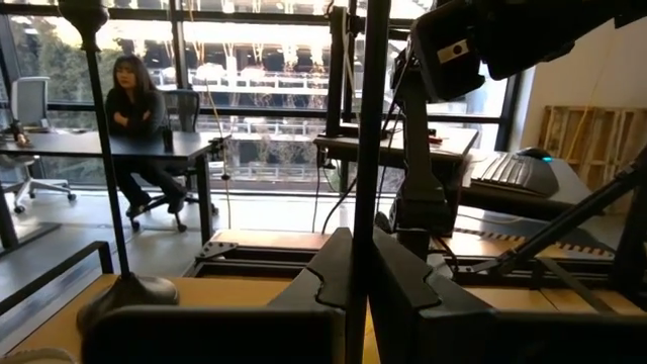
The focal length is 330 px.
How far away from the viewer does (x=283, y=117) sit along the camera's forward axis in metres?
3.257

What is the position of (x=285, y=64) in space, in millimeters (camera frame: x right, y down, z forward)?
(-396, -1168, 3155)

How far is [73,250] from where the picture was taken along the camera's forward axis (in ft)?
7.322

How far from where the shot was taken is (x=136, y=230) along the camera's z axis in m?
2.548

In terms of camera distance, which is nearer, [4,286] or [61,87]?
[4,286]

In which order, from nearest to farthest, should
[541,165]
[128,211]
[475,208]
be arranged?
[475,208] → [541,165] → [128,211]

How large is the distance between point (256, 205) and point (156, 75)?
5.123 ft

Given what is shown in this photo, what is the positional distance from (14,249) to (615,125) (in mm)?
4880

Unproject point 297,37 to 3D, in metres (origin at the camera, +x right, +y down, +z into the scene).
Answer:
(-0.276, -1.404, 3.110)

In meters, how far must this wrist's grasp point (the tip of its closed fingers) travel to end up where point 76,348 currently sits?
0.226

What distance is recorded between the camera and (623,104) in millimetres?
2881

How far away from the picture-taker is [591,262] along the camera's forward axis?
596 millimetres

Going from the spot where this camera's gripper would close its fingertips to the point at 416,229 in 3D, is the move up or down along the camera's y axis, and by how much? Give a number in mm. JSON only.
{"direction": "down", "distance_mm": 52}

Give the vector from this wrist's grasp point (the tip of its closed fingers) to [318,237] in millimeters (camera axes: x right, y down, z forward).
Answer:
(-26, 91, 583)

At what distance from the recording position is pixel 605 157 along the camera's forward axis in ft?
9.905

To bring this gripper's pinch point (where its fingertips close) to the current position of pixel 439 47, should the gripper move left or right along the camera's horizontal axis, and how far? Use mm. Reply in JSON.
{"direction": "right", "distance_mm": 70}

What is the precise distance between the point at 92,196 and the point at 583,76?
15.417 ft

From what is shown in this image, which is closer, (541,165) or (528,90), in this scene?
(541,165)

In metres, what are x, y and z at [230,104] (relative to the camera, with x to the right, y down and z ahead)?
(-0.942, -0.793, 3.219)

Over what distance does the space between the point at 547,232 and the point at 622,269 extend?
0.153 meters

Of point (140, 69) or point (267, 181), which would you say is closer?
point (140, 69)

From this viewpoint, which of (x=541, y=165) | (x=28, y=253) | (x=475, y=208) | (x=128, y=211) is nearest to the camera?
(x=475, y=208)

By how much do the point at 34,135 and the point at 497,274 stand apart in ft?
8.689

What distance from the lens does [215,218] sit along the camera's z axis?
2.597 meters

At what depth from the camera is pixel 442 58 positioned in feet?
0.764

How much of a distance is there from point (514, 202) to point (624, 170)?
31.1 cm

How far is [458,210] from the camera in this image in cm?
90.7
